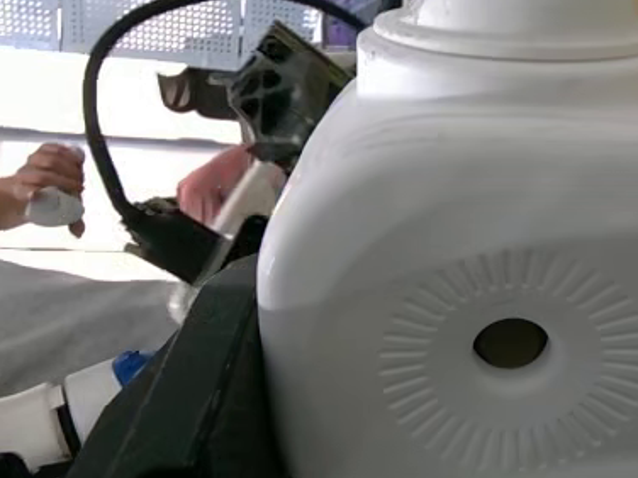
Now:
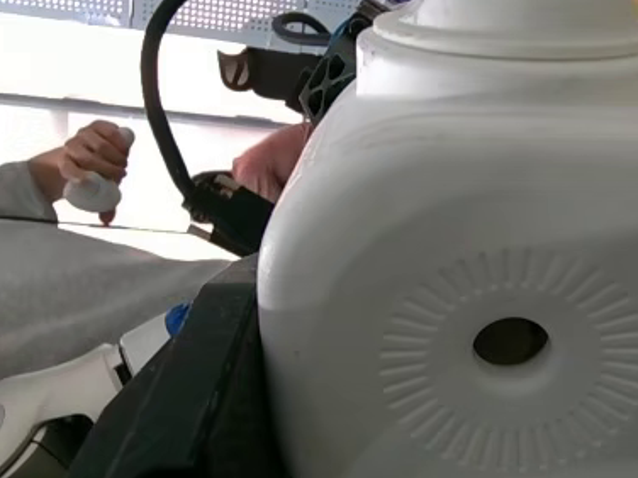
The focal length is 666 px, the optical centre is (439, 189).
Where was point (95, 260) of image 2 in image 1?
[23, 285]
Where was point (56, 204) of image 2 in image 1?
out of view
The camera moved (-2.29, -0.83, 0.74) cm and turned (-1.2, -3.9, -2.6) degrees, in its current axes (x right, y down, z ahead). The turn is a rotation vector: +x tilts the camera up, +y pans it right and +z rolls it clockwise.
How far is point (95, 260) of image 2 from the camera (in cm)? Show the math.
Same point in image 1: (23, 285)
Lens distortion: too large to triangulate
Depth ≈ 82.1 cm
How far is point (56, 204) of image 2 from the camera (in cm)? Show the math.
Same point in image 1: out of view, so can't triangulate
Depth ≈ 90.6 cm
